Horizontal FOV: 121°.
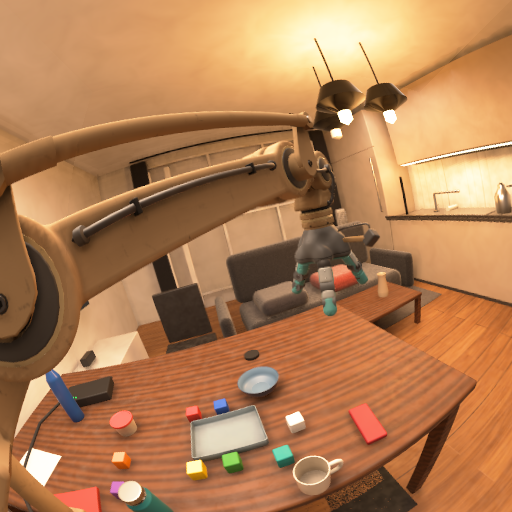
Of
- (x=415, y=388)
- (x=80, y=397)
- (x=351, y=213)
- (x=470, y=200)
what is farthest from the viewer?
(x=351, y=213)

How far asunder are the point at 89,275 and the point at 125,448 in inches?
32.00

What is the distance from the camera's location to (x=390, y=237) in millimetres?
3192

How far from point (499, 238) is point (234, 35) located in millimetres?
2905

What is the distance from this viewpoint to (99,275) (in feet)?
0.440

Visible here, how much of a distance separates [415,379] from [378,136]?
11.321 feet

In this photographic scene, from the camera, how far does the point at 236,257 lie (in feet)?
9.236

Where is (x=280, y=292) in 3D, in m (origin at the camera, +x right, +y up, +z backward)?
(0.254, -0.379, -2.487)

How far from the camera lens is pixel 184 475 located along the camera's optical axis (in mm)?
444

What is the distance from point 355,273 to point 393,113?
182.3cm

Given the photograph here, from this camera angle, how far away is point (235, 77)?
6.126ft

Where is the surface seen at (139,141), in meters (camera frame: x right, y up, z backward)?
(-1.543, 1.516, -2.706)

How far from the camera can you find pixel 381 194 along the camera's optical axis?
3.122 m

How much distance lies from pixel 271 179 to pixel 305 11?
5.894 ft

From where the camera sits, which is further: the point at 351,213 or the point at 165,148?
the point at 351,213

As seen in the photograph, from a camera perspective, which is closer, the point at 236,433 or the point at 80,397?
the point at 236,433

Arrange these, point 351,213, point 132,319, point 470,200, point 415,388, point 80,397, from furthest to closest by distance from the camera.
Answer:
point 351,213 → point 132,319 → point 470,200 → point 80,397 → point 415,388

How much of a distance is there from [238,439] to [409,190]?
3917 mm

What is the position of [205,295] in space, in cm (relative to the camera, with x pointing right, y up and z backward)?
(-86.1, -67.4, -403.4)

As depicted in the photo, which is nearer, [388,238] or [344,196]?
[388,238]

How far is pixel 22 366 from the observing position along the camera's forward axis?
82 millimetres

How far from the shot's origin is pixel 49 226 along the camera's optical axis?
110 mm

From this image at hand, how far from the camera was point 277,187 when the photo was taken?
11.13 inches
